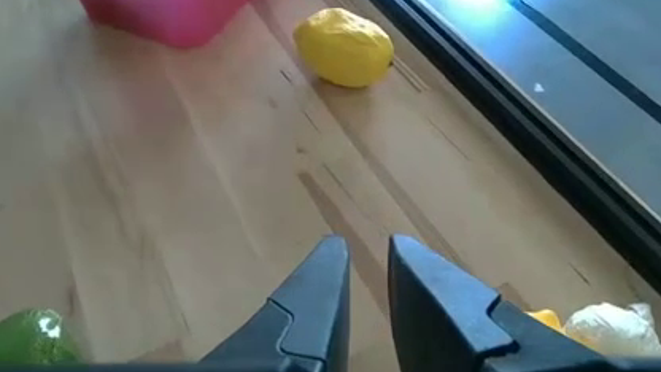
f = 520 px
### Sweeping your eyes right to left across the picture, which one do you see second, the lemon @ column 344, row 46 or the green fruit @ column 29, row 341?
the green fruit

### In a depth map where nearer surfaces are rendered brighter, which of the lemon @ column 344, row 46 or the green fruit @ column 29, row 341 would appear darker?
the lemon

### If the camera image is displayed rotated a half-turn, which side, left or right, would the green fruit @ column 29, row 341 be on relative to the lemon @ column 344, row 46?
right

